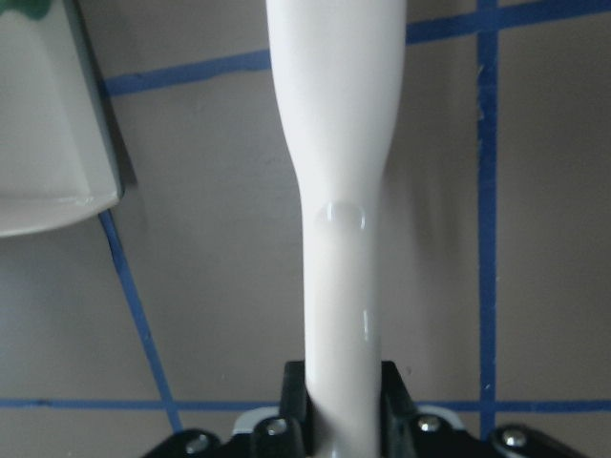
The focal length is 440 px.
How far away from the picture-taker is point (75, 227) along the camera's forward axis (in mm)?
301

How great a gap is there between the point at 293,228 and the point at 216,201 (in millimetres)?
51

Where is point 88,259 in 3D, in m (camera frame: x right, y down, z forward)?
(-0.156, 0.023, 0.308)

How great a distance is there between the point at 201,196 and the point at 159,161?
33mm

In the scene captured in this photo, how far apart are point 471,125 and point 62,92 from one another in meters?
0.236

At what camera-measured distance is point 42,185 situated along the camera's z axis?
292 millimetres

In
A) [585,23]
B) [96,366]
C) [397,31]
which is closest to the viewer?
[397,31]

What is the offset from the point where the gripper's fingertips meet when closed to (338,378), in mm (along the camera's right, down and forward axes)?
(-3, -15, -30)

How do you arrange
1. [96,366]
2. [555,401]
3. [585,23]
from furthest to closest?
[96,366] → [555,401] → [585,23]

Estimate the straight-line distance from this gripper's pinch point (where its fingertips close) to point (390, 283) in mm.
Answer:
124

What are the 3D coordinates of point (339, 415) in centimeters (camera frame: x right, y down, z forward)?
(0.8, 5.6, 12.9)

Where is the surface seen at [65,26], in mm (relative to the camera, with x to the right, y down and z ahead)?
(-139, -113, 248)

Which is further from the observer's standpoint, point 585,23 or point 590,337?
point 590,337

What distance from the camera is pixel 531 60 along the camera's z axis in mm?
215

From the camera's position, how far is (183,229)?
0.287m

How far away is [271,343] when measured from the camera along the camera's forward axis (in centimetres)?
30.8

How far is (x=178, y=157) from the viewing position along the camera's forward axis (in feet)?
0.880

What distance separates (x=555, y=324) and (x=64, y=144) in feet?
1.057

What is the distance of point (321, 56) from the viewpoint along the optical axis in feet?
0.402

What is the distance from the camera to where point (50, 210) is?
0.284 metres

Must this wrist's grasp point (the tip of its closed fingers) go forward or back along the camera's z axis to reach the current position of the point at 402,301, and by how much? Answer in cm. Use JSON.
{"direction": "forward", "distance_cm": 11.9}

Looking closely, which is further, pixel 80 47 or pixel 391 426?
pixel 80 47

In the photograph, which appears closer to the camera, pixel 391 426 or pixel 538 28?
pixel 391 426

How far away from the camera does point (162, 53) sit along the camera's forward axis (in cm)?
24.5

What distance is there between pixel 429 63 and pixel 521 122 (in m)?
0.057

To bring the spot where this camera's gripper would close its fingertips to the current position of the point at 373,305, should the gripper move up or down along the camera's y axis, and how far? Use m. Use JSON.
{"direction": "up", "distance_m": 0.036}

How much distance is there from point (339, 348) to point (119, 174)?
0.211 meters
